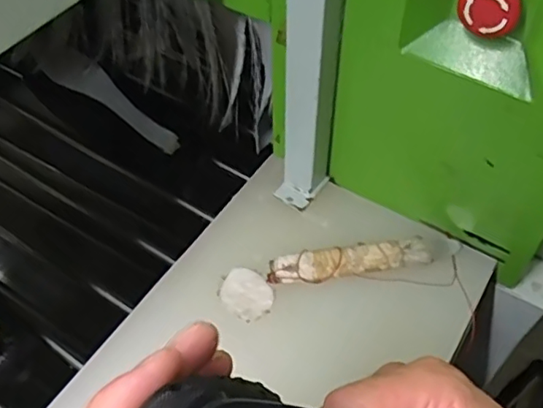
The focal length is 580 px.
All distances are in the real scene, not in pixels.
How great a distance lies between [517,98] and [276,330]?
250mm

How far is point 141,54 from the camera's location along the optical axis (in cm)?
59.6

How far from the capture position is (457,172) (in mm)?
466

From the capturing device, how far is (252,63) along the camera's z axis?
564mm

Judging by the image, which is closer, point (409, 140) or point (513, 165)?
point (513, 165)

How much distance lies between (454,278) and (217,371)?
32.9 cm

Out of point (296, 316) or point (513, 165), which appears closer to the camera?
point (513, 165)

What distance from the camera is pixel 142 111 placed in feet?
2.068

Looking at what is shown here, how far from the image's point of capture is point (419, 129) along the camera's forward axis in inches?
17.95

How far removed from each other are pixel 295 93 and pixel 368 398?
0.295 m

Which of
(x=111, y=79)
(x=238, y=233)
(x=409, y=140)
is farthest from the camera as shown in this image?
(x=111, y=79)

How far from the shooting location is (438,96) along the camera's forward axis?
1.390 feet

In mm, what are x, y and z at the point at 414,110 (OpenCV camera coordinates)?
(111, -72, 447)

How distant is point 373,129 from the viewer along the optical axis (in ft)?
1.587

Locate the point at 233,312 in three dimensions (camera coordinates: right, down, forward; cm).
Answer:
(-3.1, 8.9, 47.3)

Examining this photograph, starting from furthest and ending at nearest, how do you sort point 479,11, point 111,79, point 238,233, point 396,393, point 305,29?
1. point 111,79
2. point 238,233
3. point 305,29
4. point 479,11
5. point 396,393

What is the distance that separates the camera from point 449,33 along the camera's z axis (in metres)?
0.396

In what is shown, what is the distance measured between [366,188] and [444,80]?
15.2 centimetres

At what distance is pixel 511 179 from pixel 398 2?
161mm

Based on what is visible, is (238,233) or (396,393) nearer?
(396,393)

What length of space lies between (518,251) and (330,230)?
16.0 centimetres

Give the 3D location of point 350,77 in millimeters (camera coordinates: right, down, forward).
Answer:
(63, -100, 457)

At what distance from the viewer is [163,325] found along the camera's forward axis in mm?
457
